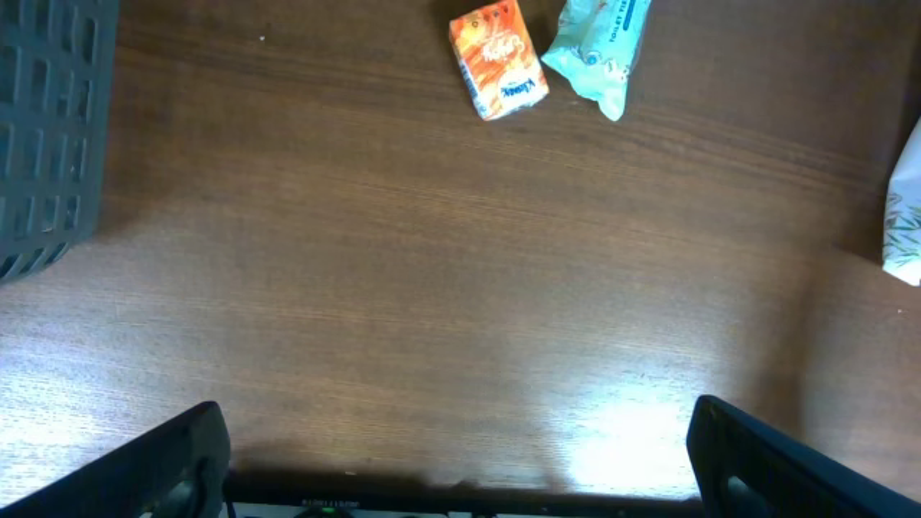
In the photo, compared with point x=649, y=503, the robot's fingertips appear higher.
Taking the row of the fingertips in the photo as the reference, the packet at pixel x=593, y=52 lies above it.
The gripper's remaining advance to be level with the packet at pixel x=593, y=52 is 29.9 cm.
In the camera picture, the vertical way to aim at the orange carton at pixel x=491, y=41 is up.
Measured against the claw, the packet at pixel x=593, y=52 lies right.
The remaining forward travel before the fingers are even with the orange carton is 30.6 cm.
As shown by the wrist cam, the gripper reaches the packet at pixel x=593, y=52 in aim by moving up.
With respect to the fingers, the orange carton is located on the right.
